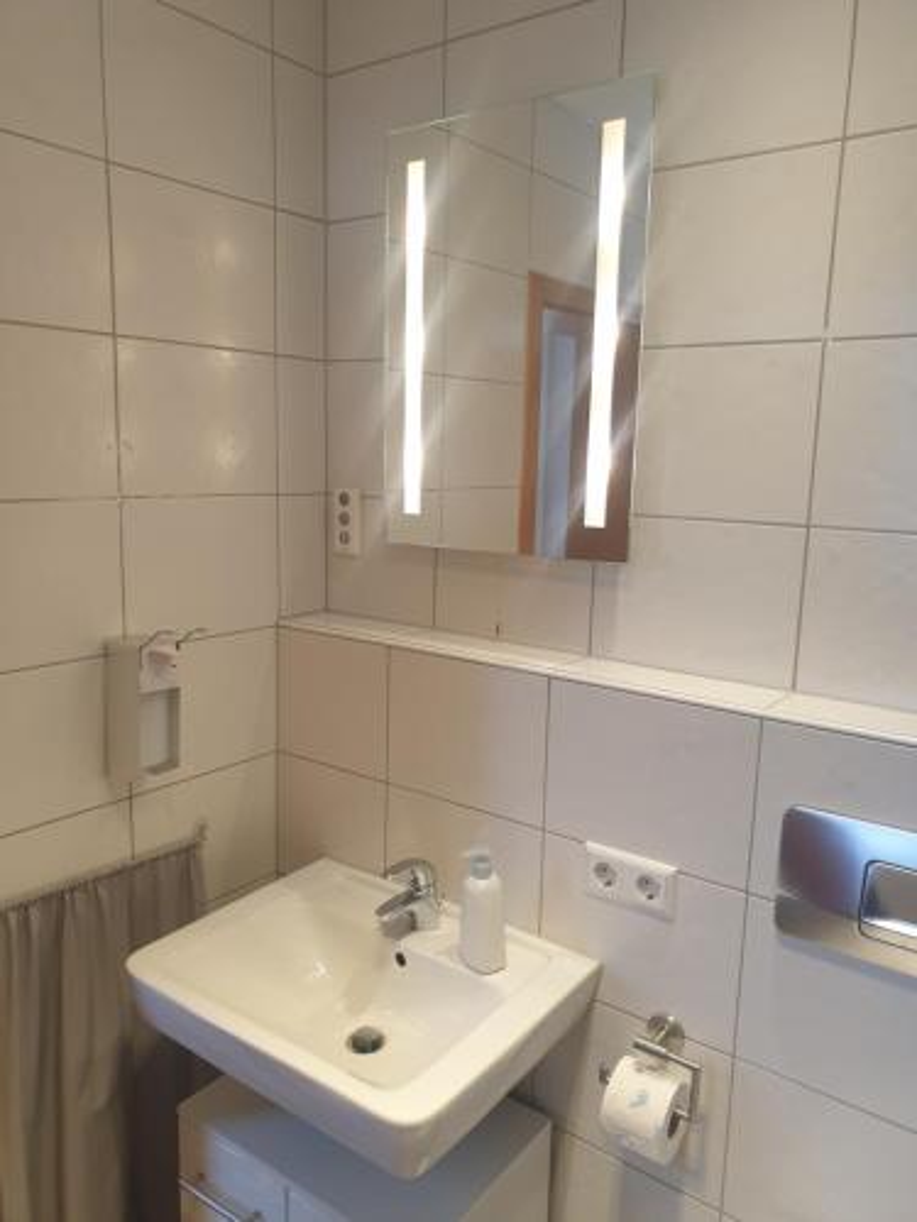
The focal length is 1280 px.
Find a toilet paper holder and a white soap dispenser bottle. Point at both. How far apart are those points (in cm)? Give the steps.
Toilet paper holder: at (666, 1052), depth ~ 165.8 cm
White soap dispenser bottle: at (482, 915), depth ~ 173.9 cm
Difference in the image plane ~ 28.4 cm
Depth difference = 173.9 - 165.8 = 8.1 cm
Distance = sqrt(difference in the image plane**2 + depth difference**2) = sqrt(28.4**2 + 8.1**2) = 29.5 cm
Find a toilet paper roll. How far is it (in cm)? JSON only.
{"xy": [646, 1108], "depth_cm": 162.1}
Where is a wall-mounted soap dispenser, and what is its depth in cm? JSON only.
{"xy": [143, 705], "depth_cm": 186.4}
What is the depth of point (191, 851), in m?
2.013
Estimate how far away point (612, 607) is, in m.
1.852
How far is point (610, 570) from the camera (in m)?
1.849
